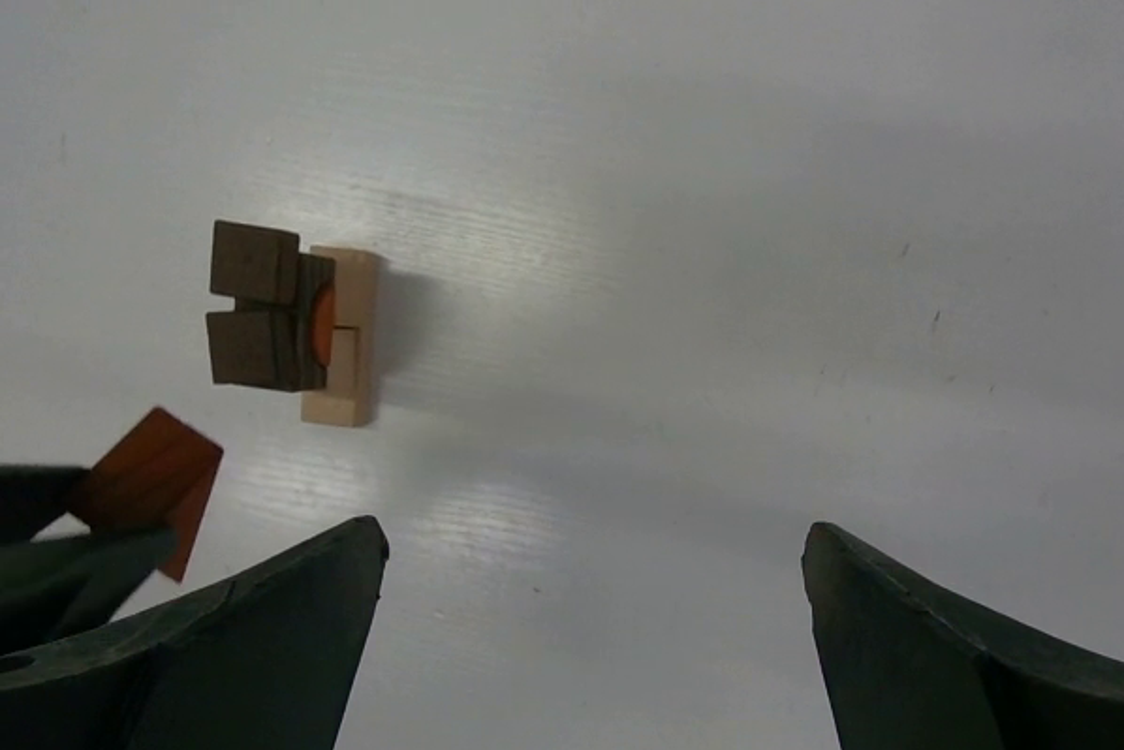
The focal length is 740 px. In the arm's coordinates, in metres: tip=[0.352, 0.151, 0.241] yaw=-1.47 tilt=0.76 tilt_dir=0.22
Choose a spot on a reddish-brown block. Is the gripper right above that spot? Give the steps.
Reddish-brown block: pixel (151, 478)
Spot straight below the gripper: (662, 428)
Gap right in the image ≈ -0.151 m
Gap up in the image ≈ -0.002 m
Image right, in the arm's axes = (cos(yaw), sin(yaw)) = (cos(-1.47), sin(-1.47)) = (0.101, -0.995)
Image up, in the arm's axes = (-sin(yaw), cos(yaw)) = (0.995, 0.101)
Move = gap right * image right + gap up * image up = -0.151 * (0.101, -0.995) + (-0.002) * (0.995, 0.101) = (-0.017, 0.150) m
New position = tip + move = (0.352, 0.151) + (-0.017, 0.150) = (0.335, 0.301) m
Length of the move = sqrt((-0.017)^2 + 0.150^2) = 0.151 m
Lined up (within 0.02 m)? 0.151 >= 0.02, so no
